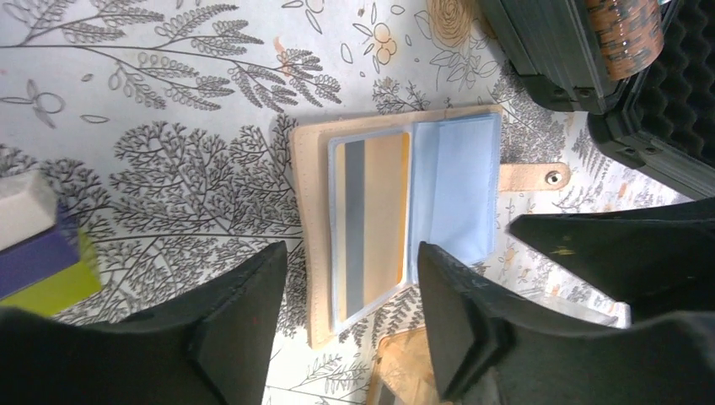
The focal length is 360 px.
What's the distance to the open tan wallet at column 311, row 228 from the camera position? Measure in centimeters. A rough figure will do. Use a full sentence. In camera coordinates, the open tan wallet at column 311, row 228 has a depth of 15cm.
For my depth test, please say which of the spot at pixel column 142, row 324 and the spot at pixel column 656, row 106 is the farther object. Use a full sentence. Given the spot at pixel column 142, row 324 and the spot at pixel column 656, row 106, the farther one from the lens is the spot at pixel column 656, row 106.
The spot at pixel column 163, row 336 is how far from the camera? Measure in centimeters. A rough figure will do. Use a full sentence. The spot at pixel column 163, row 336 appears at a camera distance of 5cm.
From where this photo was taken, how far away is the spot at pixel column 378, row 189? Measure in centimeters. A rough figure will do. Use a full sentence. The spot at pixel column 378, row 189 is at a depth of 17cm.
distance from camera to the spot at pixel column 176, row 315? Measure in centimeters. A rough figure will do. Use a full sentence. The camera is separated from the spot at pixel column 176, row 315 by 7cm.
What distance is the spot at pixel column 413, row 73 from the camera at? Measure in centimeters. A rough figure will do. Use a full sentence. Looking through the camera, the spot at pixel column 413, row 73 is about 19cm away.
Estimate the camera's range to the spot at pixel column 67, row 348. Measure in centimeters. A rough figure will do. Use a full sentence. Along the camera's viewing axis, the spot at pixel column 67, row 348 is 4cm out.
